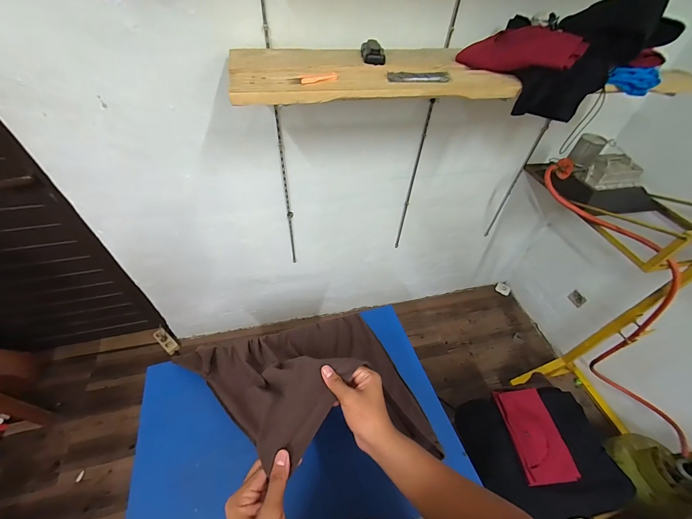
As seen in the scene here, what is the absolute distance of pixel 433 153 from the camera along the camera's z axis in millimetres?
1118

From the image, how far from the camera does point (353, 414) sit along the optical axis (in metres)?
0.432

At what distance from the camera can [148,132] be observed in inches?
33.16

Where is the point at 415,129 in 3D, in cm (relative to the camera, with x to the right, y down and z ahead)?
(24.3, -45.6, 103.5)

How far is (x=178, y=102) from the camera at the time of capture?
2.666 feet

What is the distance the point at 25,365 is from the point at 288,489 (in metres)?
1.339

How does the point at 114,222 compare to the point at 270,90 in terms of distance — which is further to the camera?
the point at 114,222

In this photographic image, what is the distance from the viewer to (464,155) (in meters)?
1.143

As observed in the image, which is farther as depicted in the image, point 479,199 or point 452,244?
point 452,244

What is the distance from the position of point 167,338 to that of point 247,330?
0.417 metres

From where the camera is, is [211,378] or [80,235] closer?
[211,378]

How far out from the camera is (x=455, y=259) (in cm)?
168.1

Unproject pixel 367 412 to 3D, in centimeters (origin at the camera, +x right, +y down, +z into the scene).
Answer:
(3.1, 22.3, 42.8)

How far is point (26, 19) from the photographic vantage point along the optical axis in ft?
2.100

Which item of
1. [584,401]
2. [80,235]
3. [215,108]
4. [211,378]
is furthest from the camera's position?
[584,401]

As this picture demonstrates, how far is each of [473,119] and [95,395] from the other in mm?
2063

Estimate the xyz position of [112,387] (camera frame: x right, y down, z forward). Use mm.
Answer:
(-1174, 644, 1481)

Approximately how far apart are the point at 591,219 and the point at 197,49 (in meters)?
1.285

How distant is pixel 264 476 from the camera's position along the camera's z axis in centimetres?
38.8

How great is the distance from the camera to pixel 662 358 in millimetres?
1052

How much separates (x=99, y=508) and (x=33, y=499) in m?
0.258

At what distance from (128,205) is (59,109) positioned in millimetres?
322

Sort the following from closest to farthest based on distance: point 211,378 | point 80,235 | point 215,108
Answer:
point 211,378 < point 215,108 < point 80,235
